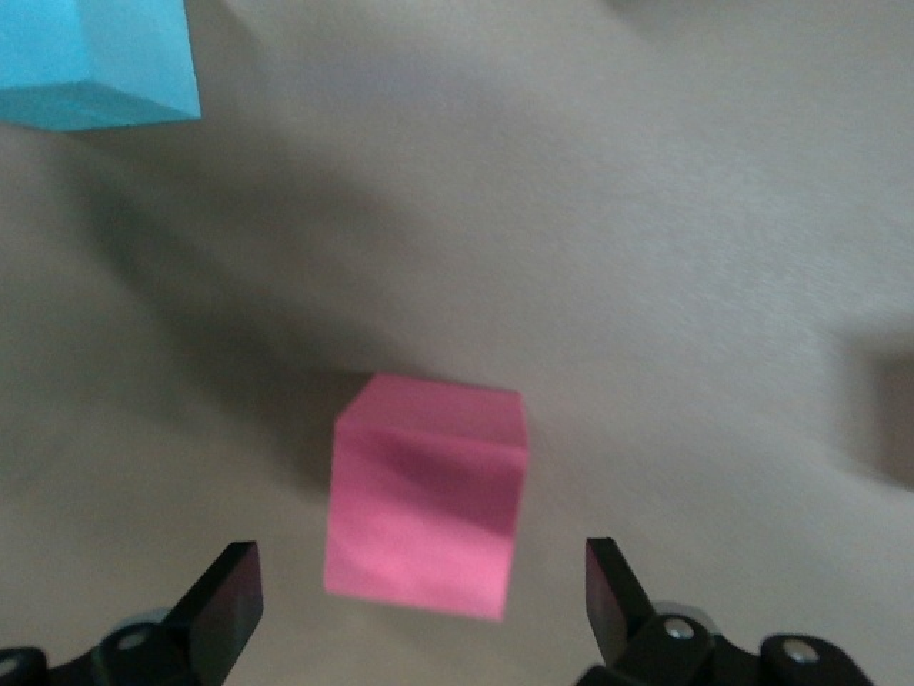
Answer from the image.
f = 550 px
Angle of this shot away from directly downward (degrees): 12°
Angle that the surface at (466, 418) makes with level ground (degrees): 89°
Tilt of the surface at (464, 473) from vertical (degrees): 87°
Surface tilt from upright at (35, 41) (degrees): 84°
